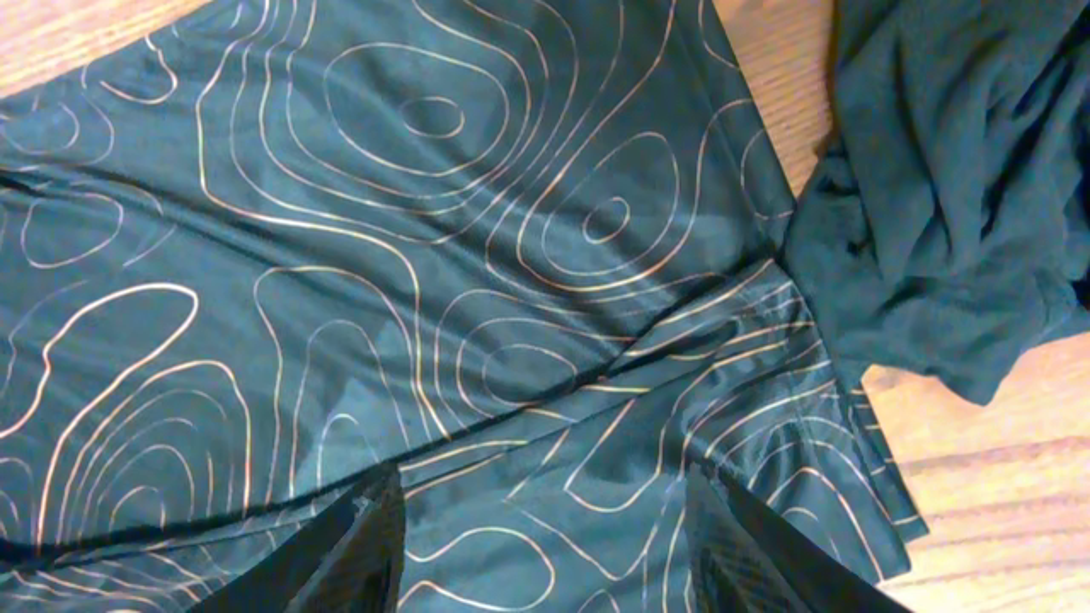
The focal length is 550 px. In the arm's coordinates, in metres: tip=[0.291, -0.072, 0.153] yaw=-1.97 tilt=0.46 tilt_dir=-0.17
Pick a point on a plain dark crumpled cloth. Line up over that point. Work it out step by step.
Plain dark crumpled cloth: pixel (954, 188)
Spot straight below the gripper: (580, 385)
Error right in the image ≈ 0.133 m
Error up in the image ≈ 0.078 m
Image right, in the arm's axes = (cos(yaw), sin(yaw)) = (cos(-1.97), sin(-1.97)) = (-0.389, -0.921)
Image up, in the arm's axes = (-sin(yaw), cos(yaw)) = (0.921, -0.389)
Move = error right × image right + error up × image up = 0.133 × (-0.389, -0.921) + 0.078 × (0.921, -0.389) = (0.020, -0.153) m
New position = tip + move = (0.291, -0.072) + (0.020, -0.153) = (0.311, -0.225) m
Length of the move = √(0.020² + (-0.153)²) = 0.154 m
Lined up before moving (within 0.02 m)? 0.154 ≥ 0.02, so no
